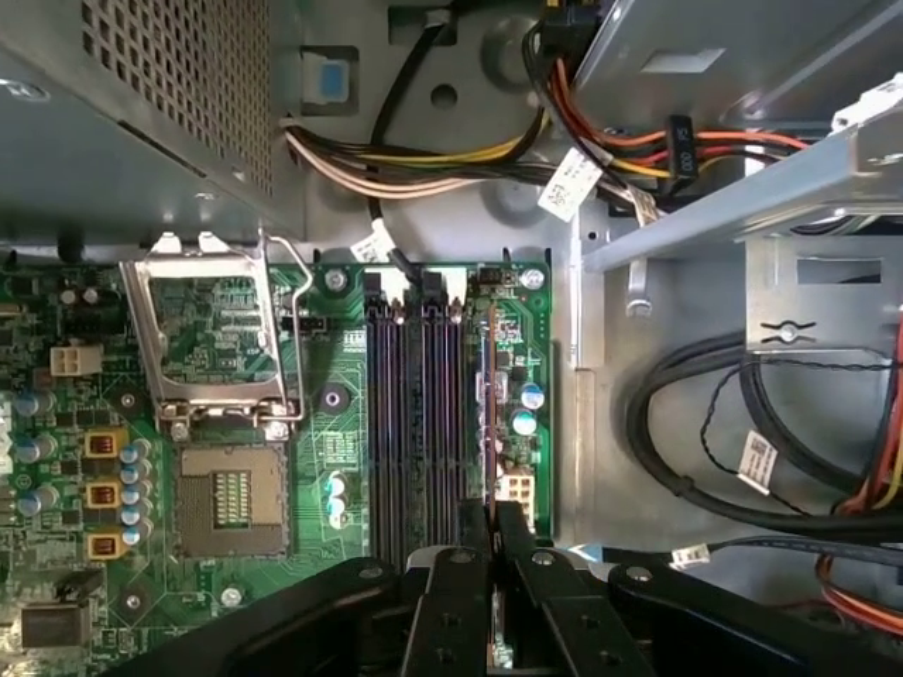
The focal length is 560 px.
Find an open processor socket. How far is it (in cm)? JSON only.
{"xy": [233, 494], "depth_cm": 20.3}
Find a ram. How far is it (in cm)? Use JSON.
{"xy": [490, 397], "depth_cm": 19.9}
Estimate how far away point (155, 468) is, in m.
0.202
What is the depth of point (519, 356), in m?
0.205
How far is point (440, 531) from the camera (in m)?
0.200
